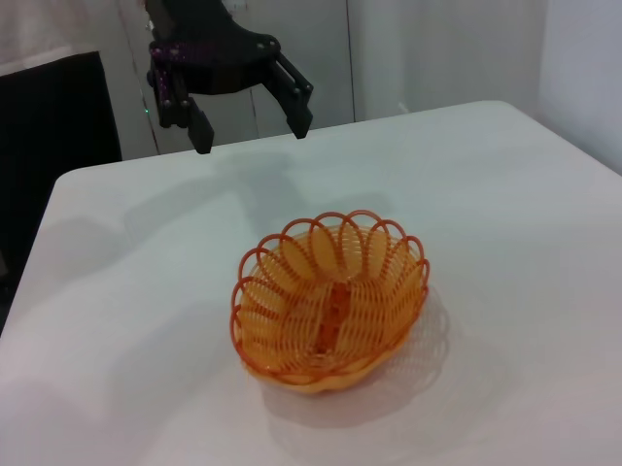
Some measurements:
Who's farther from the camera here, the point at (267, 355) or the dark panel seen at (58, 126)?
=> The dark panel seen at (58, 126).
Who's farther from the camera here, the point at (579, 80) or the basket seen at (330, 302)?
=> The point at (579, 80).
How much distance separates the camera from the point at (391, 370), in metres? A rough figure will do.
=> About 0.43 metres.
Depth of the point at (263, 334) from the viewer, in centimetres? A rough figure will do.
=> About 45 centimetres.
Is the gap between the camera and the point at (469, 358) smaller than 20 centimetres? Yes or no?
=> No.
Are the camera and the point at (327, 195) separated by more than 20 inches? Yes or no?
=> Yes.
